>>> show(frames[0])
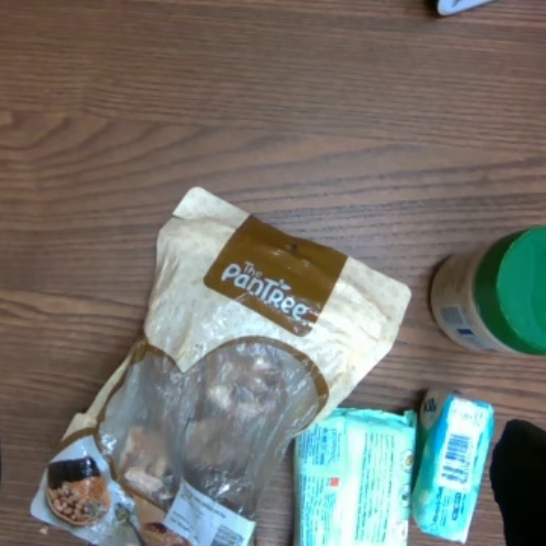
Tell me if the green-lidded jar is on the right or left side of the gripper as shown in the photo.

right

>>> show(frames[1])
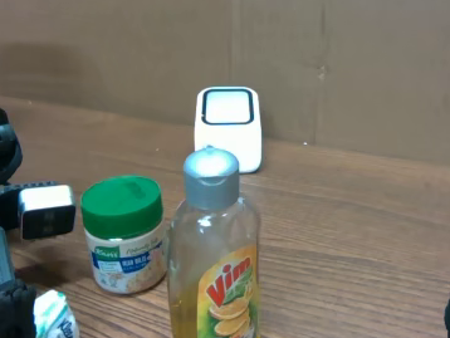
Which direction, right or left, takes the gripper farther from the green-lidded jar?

right

